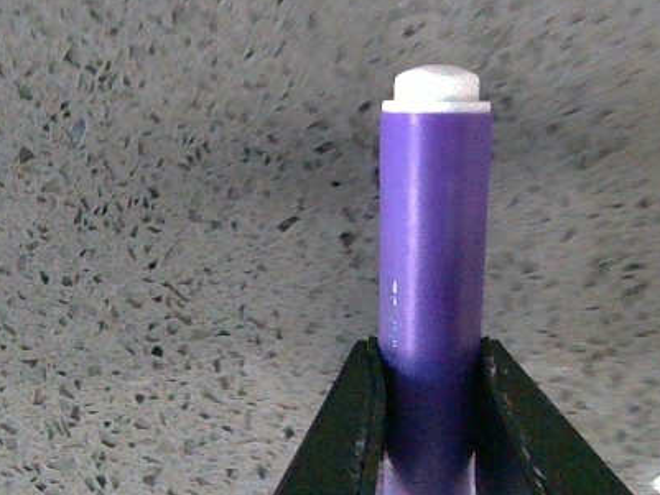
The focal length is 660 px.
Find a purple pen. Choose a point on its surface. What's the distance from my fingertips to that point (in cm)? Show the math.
Where the fingertips would meet: at (419, 367), depth ~ 10.2 cm
Purple pen: at (436, 127), depth ~ 8.6 cm
Forward = object depth - fingertip depth = 8.6 - 10.2 = -1.6 cm
Right of the fingertips ~ 0.1 cm
Down from the fingertips ~ -3.5 cm
Total distance = sqrt(forward**2 + right**2 + down**2) = sqrt((-1.6)**2 + 0.1**2 + (-3.5)**2) = 3.8 cm
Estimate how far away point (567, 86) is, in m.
0.116
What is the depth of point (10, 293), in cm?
11.6
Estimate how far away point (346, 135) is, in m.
0.115
